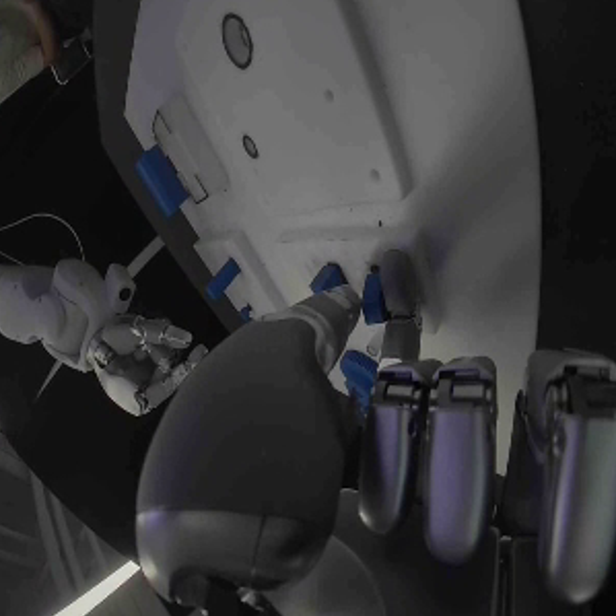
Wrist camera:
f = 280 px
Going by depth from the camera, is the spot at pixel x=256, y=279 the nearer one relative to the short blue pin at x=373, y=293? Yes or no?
no
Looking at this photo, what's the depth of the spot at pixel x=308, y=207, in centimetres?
14.3 centimetres
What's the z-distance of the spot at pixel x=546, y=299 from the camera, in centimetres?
7.6 centimetres
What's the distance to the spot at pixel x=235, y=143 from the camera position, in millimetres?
154 millimetres
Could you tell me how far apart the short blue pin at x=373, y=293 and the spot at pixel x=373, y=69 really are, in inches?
2.8 inches
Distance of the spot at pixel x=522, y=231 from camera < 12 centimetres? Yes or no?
yes
